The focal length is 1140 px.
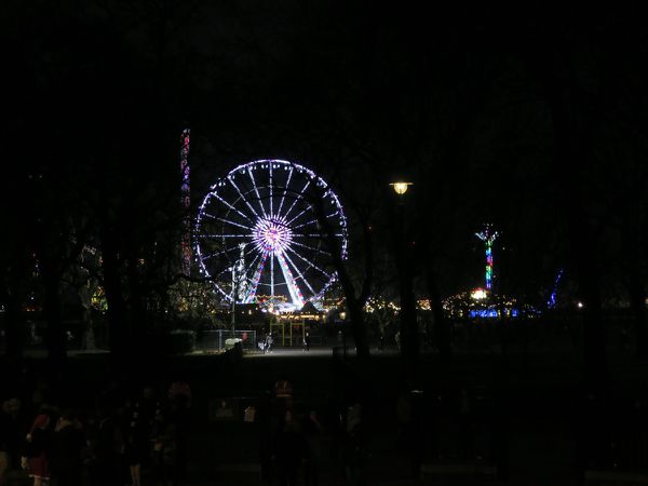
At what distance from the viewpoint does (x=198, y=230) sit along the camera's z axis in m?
35.7

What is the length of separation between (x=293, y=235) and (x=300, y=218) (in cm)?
175

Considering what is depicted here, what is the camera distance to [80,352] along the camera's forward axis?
222 feet

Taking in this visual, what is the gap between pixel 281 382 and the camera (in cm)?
2202

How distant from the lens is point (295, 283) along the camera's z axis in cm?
7131

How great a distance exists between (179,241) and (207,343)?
39.9 m

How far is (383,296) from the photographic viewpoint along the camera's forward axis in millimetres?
76688

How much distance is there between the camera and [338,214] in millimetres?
60188

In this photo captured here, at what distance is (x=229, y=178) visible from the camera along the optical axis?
54875 millimetres

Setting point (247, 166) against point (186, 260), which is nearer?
point (186, 260)

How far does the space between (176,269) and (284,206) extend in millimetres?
19300

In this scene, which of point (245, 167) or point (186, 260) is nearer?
point (186, 260)

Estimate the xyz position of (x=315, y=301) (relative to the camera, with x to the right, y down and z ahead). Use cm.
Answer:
(-57, 412, 7956)

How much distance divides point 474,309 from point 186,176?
129ft

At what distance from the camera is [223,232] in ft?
164

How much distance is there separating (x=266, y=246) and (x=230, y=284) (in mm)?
4404

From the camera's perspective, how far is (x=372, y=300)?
7419 cm

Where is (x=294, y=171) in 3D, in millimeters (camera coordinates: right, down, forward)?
(-1194, -2887, 45688)

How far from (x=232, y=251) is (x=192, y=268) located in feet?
48.3

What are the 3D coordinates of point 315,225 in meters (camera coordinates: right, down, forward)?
(-0.43, -0.95, 60.28)
